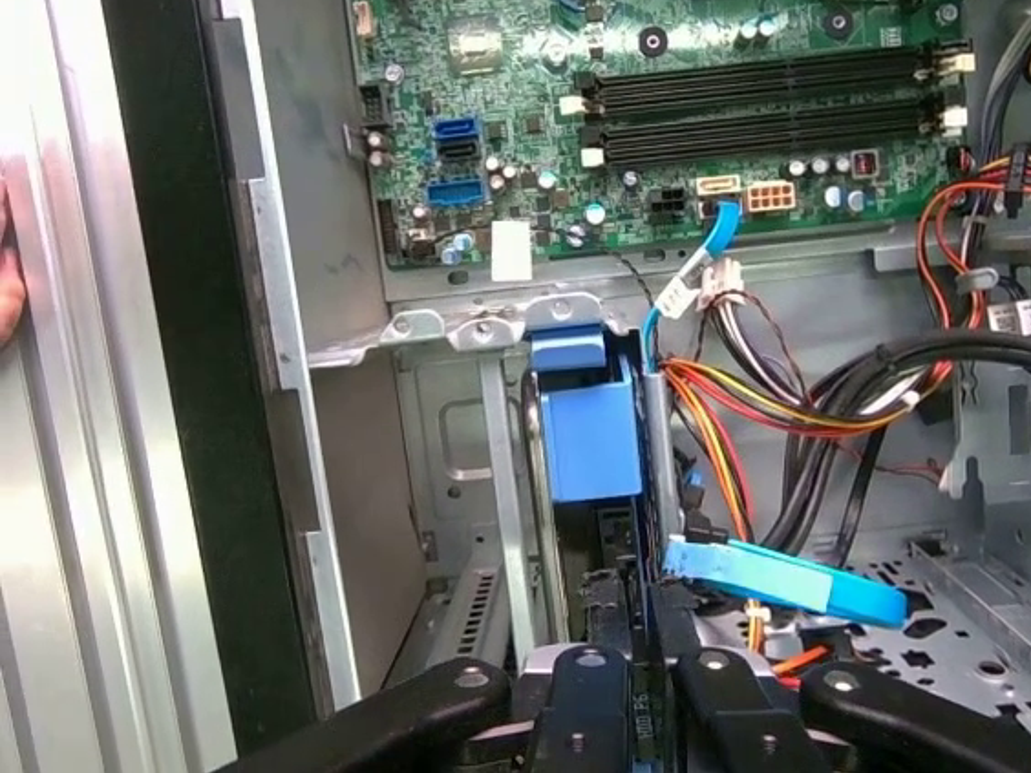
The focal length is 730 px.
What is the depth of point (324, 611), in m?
0.16
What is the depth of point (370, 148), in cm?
29.0
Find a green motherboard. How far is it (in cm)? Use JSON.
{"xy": [595, 72], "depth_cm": 29.3}
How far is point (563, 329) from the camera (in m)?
0.16
